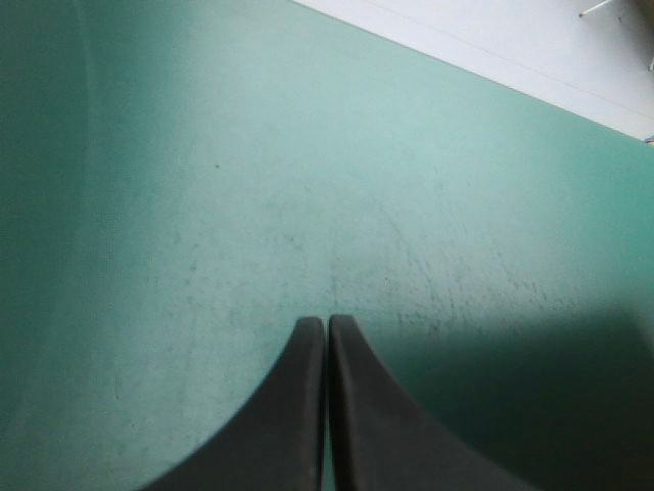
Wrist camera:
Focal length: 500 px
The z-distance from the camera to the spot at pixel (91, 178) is 30.4 cm.
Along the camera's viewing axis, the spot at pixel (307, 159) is 39.1 cm out.
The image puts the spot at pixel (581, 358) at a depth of 39.8 cm.
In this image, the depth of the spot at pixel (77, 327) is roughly 25.4 cm.
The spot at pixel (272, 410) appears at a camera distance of 7.8 cm.
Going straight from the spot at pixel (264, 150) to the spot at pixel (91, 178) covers 12.2 cm.
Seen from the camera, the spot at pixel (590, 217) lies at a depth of 51.5 cm.
